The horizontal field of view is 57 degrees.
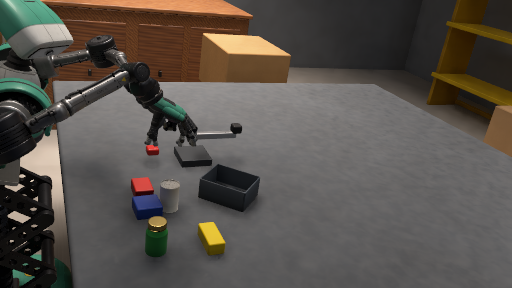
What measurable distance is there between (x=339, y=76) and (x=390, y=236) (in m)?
5.091

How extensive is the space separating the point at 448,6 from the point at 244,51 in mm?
4587

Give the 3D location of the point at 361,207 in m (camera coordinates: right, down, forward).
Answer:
(0.379, 0.228, 1.696)

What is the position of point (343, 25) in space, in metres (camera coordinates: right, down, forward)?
(1.221, -1.653, 6.578)

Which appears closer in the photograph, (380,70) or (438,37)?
(438,37)

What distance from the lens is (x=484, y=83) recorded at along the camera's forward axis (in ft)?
17.826

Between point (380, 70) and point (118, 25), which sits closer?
point (118, 25)

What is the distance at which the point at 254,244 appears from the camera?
140.5cm

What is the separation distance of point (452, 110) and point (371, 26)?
1.826 metres

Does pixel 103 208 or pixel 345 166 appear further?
pixel 345 166

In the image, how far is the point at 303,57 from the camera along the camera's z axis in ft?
21.470

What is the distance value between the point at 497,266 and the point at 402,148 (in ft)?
2.892

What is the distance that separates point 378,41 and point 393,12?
1.480 feet

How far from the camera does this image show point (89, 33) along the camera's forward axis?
3471mm

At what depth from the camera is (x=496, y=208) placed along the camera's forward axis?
1.833 m

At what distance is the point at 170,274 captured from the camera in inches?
48.61

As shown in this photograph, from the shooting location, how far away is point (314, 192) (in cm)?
175.1

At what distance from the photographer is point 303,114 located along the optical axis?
2531 mm

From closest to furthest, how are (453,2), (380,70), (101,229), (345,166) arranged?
(101,229) < (345,166) < (453,2) < (380,70)

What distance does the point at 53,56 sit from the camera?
1608 mm

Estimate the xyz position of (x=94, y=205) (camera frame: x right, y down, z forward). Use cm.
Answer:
(-50.6, 19.3, 147.7)

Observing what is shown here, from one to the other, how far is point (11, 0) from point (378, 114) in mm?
1991

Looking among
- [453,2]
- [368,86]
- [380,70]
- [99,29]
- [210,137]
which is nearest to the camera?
[210,137]
